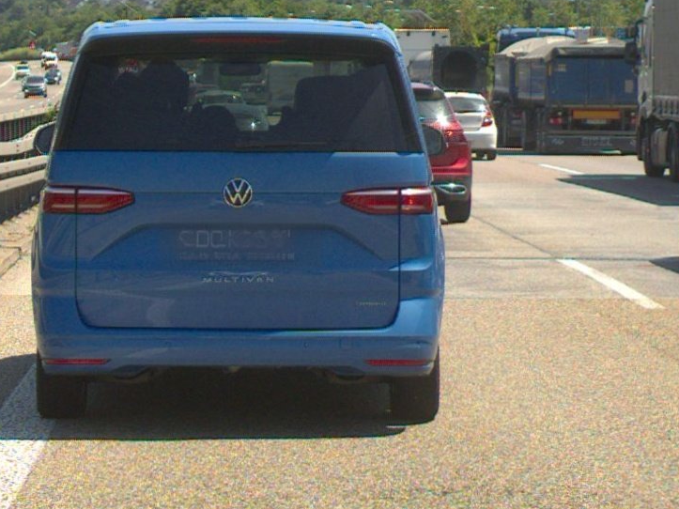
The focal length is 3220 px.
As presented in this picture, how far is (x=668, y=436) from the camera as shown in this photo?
1466 centimetres

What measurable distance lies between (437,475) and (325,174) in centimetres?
162

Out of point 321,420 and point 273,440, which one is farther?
point 321,420

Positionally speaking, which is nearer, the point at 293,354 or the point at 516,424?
the point at 293,354

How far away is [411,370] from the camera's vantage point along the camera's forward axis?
14.0 meters

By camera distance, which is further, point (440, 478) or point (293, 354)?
point (293, 354)

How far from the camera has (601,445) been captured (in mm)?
14157

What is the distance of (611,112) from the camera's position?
253 ft

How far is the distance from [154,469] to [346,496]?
3.97 feet

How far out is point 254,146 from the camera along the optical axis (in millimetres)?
14010

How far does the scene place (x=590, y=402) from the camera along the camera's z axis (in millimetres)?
16060

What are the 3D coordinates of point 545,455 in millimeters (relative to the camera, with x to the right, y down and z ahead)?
(871, 850, 13717)

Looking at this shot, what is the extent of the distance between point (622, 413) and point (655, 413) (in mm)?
194

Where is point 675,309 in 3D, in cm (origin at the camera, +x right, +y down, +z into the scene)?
(235, 38, 2253)

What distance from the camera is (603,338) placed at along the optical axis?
2004cm

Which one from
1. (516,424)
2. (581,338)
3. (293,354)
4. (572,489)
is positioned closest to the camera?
(572,489)

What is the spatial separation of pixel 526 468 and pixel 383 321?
110cm

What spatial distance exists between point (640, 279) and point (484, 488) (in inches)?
523

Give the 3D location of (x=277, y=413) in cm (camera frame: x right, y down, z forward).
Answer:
(-29, 75, 1541)

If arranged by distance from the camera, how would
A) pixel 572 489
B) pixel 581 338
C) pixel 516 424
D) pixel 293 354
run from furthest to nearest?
pixel 581 338
pixel 516 424
pixel 293 354
pixel 572 489

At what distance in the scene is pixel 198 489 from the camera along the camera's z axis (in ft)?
41.1

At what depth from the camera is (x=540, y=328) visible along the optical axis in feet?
67.7

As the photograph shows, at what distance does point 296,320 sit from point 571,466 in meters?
1.43
